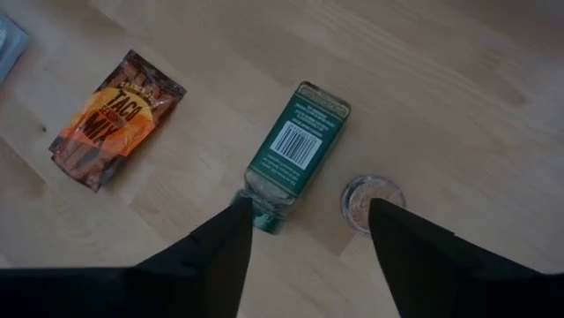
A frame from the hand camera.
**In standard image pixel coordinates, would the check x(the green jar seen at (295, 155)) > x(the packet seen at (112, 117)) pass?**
yes

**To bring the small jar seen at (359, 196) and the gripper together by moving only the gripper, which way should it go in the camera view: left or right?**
right

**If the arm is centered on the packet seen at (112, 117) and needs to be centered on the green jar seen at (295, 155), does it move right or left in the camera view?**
right

